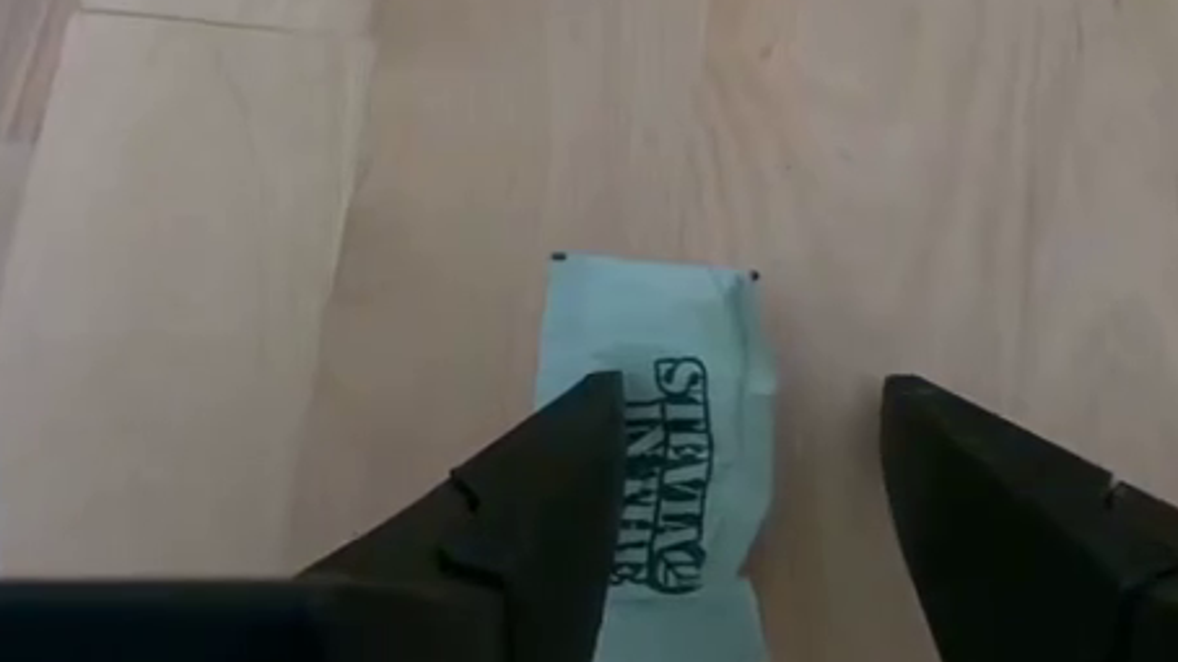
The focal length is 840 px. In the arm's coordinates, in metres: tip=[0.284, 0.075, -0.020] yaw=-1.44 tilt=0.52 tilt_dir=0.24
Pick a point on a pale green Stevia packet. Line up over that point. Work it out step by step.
Pale green Stevia packet: at (668, 416)
Spot straight below the gripper: (746, 408)
Offset right in the image ≈ -0.010 m
Offset up in the image ≈ -0.002 m
Image right, in the arm's axes = (cos(yaw), sin(yaw)) = (cos(-1.44), sin(-1.44)) = (0.130, -0.991)
Image up, in the arm's axes = (-sin(yaw), cos(yaw)) = (0.991, 0.130)
Move = offset right × image right + offset up × image up = -0.010 × (0.130, -0.991) + (-0.002) × (0.991, 0.130) = (-0.003, 0.010) m
New position = tip + move = (0.284, 0.075) + (-0.003, 0.010) = (0.281, 0.085) m
Distance to move = √((-0.003)² + 0.010²) = 0.010 m
Lined up before the move (within 0.02 m)? 0.010 < 0.02, so yes
